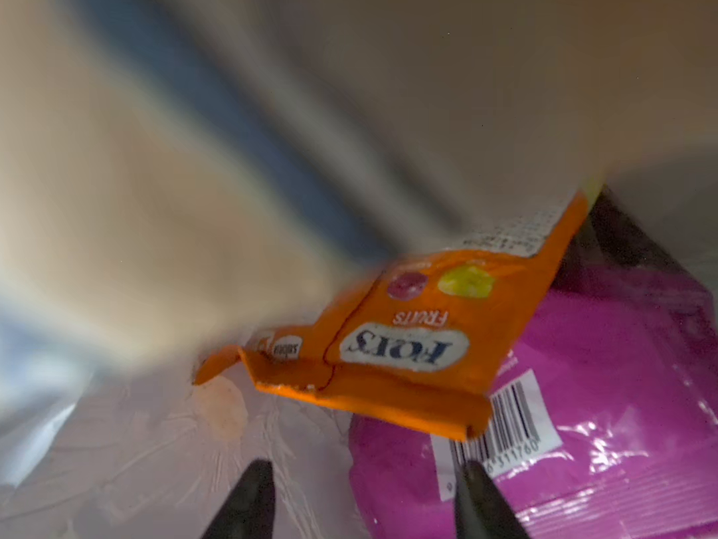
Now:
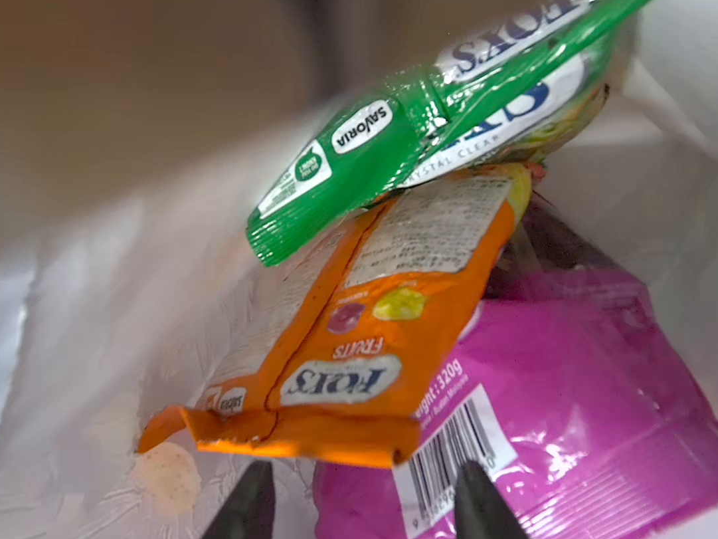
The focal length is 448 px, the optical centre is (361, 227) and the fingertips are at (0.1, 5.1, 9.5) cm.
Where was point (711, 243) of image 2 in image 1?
out of view
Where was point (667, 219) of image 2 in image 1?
out of view
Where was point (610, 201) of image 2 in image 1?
[678, 201]
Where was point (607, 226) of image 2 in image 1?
[671, 226]
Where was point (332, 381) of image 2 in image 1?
[394, 346]
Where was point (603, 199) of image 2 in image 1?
[674, 200]
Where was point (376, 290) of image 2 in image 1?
[441, 263]
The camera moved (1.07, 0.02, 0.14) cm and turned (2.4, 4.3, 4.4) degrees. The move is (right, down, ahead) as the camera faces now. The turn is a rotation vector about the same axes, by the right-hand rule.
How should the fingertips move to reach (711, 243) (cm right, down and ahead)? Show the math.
In image 1: out of view, so can't triangulate
Estimated depth ≈ 21.3 cm
Right of the camera = (x − centre x) × depth ÷ focal length = (711 − 361) × 21.3 ÷ 448 = 16.6 cm
Down from the camera = (y − centre y) × depth ÷ focal length = (243 − 227) × 21.3 ÷ 448 = 0.8 cm
Offset = (right, down, depth) − fingertips = (16.6, 0.8, 21.3) − (0.1, 5.1, 9.5) = (16.5, -4.3, 11.8) cm
If I closed now, would that point be between the fingertips? no
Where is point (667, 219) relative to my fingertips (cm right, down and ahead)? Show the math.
In image 1: out of view, so can't triangulate
Estimated depth ≈ 22.4 cm
Right of the camera = (x − centre x) × depth ÷ focal length = (667 − 361) × 22.4 ÷ 448 = 15.3 cm
Down from the camera = (y − centre y) × depth ÷ focal length = (219 − 227) × 22.4 ÷ 448 = -0.4 cm
Offset = (right, down, depth) − fingertips = (15.3, -0.4, 22.4) − (0.1, 5.1, 9.5) = (15.2, -5.5, 12.9) cm
If I closed now, would that point be between the fingertips? no
